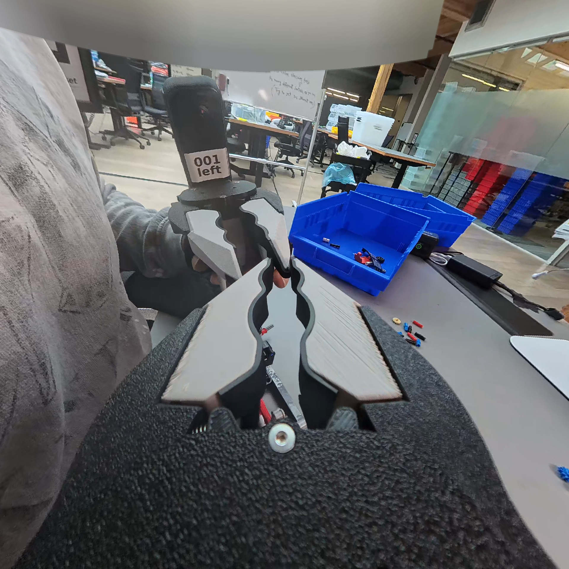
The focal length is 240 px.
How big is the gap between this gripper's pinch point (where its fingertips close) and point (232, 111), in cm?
313.3

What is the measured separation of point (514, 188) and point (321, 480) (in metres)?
5.31

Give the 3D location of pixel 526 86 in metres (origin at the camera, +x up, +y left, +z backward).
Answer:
(2.906, -3.564, -3.512)

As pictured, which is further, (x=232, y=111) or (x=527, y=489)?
(x=232, y=111)

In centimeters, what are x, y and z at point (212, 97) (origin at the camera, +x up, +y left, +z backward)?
(14.7, 5.6, -18.8)

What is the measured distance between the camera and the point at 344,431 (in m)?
0.05

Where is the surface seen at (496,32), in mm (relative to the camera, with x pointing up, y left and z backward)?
(4106, -3463, -3893)

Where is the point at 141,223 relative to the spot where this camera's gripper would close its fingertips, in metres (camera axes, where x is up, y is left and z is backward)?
(0.063, 0.180, -0.148)

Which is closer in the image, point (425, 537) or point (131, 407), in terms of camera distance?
point (425, 537)

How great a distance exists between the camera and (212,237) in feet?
0.52

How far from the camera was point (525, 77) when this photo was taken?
354.2cm

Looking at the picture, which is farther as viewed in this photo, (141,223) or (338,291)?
(141,223)

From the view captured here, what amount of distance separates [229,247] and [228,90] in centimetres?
248.1

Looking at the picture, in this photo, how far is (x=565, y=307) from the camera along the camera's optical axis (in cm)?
194.6

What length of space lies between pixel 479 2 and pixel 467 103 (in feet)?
5.35

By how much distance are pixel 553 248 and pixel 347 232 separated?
4.69 meters

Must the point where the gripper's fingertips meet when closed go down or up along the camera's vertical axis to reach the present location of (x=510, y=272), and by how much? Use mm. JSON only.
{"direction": "up", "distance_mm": 120}

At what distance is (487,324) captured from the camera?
0.44 m

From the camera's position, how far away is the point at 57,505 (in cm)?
4.5

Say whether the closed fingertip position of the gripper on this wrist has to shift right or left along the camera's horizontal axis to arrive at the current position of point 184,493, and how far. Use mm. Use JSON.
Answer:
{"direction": "left", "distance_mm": 18}

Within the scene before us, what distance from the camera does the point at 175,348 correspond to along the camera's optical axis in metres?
0.08

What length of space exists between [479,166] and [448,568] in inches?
228.57

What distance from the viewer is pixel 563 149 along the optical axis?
3.07m

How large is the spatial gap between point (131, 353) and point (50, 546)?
0.20 metres

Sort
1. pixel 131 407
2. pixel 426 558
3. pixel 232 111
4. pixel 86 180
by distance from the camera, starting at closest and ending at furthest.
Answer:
pixel 426 558 < pixel 131 407 < pixel 86 180 < pixel 232 111

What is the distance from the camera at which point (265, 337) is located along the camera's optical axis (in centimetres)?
31.2

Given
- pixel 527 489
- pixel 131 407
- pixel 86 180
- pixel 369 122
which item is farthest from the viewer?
pixel 369 122
